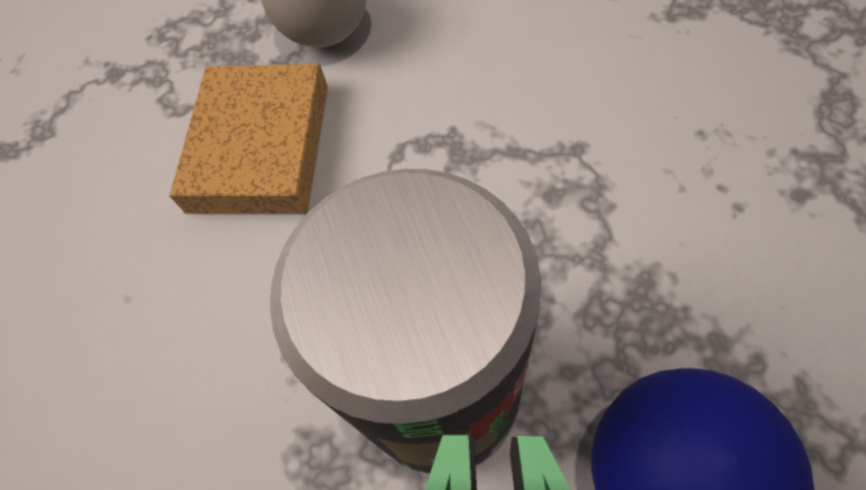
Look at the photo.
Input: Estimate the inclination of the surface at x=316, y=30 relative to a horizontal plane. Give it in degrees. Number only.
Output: 89
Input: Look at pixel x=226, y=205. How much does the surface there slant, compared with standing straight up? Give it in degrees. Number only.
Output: 0
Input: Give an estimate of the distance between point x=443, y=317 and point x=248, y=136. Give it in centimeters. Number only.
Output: 20
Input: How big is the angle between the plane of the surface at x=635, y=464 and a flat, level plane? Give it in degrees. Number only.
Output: 50
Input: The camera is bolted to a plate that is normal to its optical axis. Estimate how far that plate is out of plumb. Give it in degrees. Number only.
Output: 63
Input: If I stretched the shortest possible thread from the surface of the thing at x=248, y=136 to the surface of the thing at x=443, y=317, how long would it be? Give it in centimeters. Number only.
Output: 8
